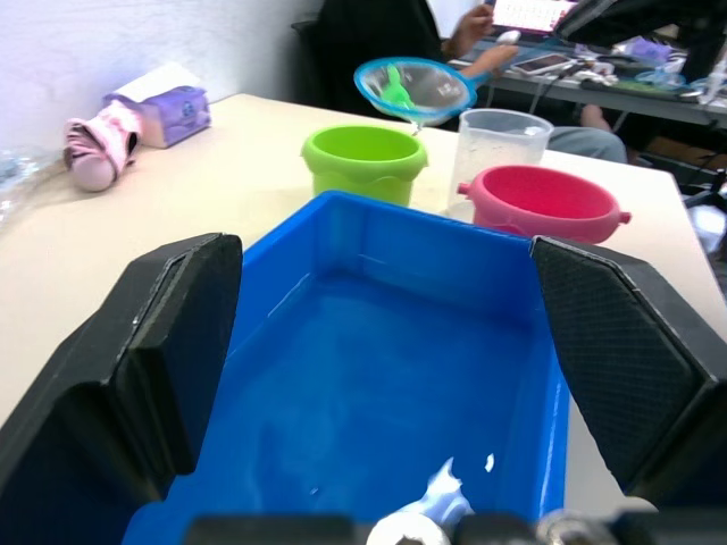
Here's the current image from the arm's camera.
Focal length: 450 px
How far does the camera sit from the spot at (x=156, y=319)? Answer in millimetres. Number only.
62
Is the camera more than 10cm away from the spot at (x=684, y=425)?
no
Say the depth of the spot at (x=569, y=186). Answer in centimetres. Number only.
39.5
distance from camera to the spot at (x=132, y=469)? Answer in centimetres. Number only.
6.3
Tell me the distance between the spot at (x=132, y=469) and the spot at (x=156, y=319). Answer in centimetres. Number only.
2.2
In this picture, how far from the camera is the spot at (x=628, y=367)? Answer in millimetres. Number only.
67
